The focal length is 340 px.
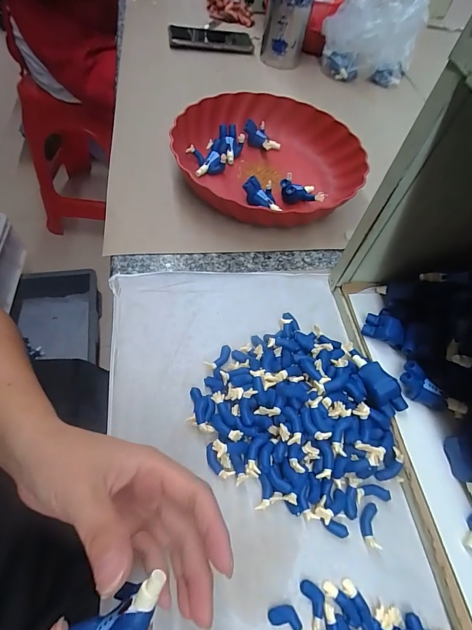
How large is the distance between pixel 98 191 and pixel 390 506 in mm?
1539

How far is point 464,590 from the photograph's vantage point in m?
0.23

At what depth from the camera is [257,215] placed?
37.0cm

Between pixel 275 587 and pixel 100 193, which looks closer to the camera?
pixel 275 587

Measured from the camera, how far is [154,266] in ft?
1.18

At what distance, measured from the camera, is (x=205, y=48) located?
0.64 meters

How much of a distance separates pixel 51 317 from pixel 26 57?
713mm

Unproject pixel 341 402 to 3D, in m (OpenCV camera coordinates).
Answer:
(0.087, 0.072, 0.278)

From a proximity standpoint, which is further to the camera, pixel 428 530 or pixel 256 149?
pixel 256 149

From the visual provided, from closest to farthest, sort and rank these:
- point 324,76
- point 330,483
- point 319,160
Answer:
point 330,483
point 319,160
point 324,76

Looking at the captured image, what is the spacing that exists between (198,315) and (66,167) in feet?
4.57

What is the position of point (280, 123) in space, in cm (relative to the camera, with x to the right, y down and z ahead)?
(6.7, -29.3, 51.2)

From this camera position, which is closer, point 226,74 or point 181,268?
point 181,268

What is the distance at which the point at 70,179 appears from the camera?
4.689 feet

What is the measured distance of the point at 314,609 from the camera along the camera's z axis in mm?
222

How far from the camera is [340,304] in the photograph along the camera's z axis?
0.36m

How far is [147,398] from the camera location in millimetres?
289

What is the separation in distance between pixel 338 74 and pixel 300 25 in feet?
0.34

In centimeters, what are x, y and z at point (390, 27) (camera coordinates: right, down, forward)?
(25.2, -46.8, 54.5)

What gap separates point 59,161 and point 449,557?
5.407ft

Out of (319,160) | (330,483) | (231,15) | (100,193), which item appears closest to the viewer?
(330,483)

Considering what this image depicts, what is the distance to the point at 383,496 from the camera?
0.26 m

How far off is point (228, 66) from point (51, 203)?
0.88 m
